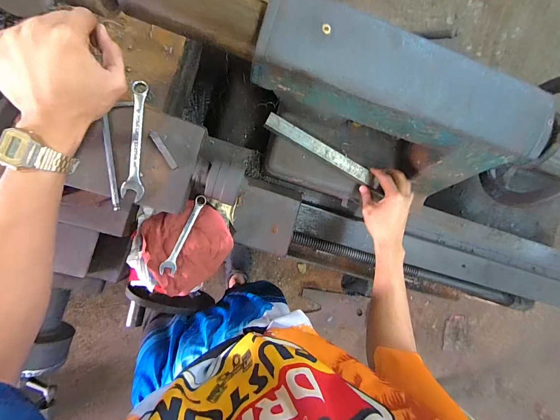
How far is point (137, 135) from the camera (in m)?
0.420
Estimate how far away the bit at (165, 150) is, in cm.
42.8
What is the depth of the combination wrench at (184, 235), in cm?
56.1
